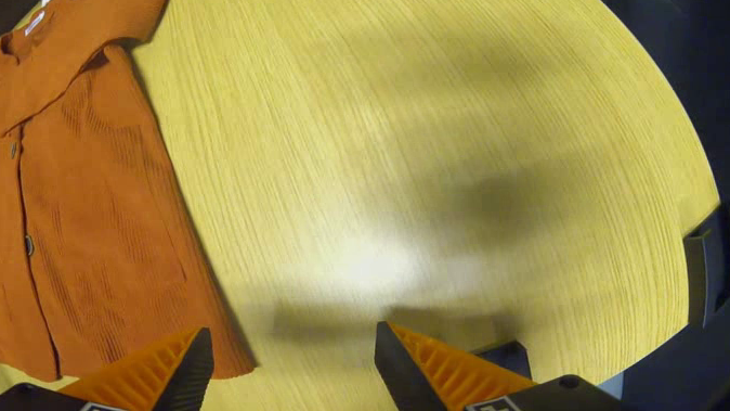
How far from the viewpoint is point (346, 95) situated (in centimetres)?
19.9

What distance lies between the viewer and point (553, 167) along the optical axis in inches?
6.80

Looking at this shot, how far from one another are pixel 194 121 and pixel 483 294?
224 millimetres

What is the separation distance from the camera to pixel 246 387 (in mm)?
189

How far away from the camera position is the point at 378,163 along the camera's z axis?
7.54 inches

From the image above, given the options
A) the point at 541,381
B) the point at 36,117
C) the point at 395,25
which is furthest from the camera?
the point at 36,117

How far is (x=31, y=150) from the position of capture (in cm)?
23.7

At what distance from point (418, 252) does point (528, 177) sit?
75 millimetres

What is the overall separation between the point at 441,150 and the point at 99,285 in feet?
0.884

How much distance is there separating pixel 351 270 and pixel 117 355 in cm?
20.0

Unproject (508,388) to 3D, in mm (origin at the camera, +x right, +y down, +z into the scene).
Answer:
(49, 65, 89)

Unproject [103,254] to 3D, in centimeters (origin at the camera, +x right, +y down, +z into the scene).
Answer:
(-19.6, 4.8, 20.8)

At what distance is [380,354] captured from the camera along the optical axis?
14.5cm

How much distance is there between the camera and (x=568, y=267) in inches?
6.53

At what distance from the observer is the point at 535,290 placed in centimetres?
16.8

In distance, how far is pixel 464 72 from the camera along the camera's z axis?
0.188 meters

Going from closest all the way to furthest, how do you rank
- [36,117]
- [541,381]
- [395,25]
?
[541,381] < [395,25] < [36,117]

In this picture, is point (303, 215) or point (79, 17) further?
point (79, 17)

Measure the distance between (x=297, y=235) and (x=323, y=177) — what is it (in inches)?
1.61

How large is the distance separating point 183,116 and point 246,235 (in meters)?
0.114

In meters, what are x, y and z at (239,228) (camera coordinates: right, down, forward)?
(-0.076, 0.017, 0.202)

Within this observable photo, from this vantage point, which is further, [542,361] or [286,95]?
[286,95]
